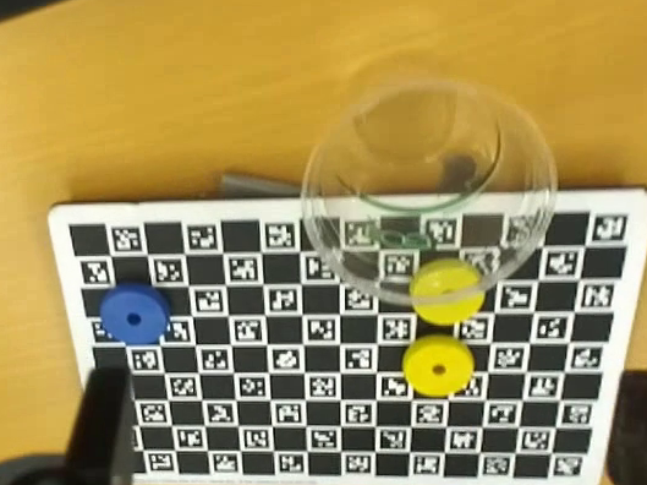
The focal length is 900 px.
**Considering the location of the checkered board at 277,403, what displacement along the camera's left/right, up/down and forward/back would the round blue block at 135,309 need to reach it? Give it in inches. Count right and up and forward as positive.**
(+3.1, -2.2, +1.3)

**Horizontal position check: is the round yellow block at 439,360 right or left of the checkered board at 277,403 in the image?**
right

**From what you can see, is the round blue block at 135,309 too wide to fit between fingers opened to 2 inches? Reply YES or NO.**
NO

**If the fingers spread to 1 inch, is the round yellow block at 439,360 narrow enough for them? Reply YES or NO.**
NO

